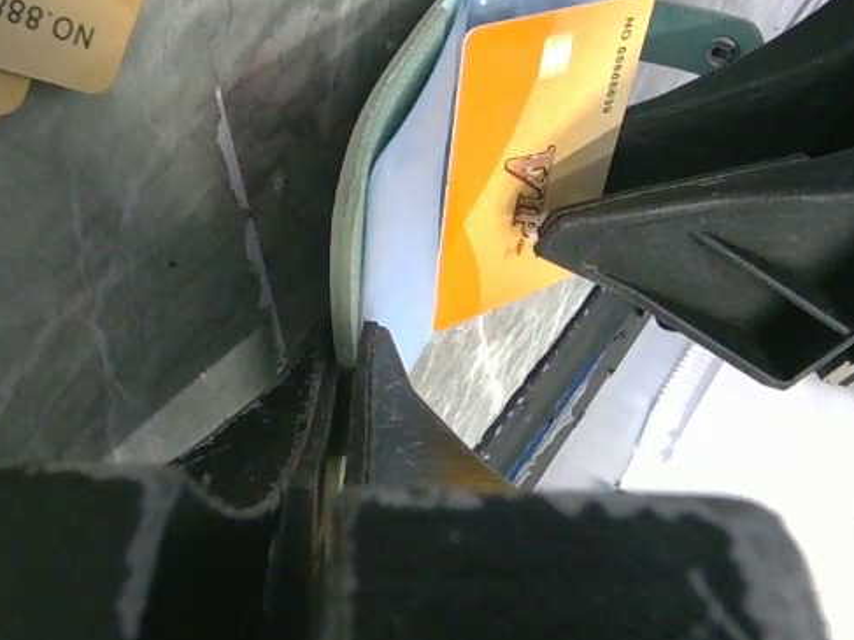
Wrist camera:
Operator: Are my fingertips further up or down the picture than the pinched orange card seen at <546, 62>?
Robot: down
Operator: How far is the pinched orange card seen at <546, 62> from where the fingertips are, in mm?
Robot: 72 mm
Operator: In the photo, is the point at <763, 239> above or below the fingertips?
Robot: above
